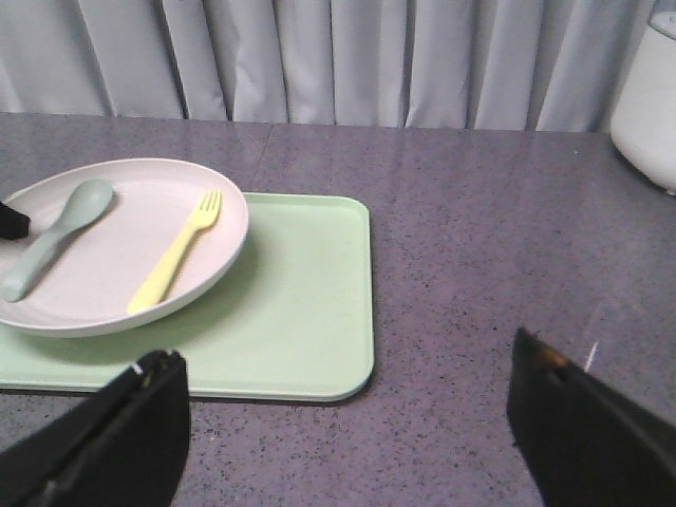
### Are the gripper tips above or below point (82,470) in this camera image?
Above

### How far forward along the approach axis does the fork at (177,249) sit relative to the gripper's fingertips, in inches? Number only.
13.8

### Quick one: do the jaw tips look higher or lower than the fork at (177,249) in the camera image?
Lower

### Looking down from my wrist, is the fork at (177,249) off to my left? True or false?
True

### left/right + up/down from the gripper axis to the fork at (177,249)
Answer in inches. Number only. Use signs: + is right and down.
-6.0, 4.2

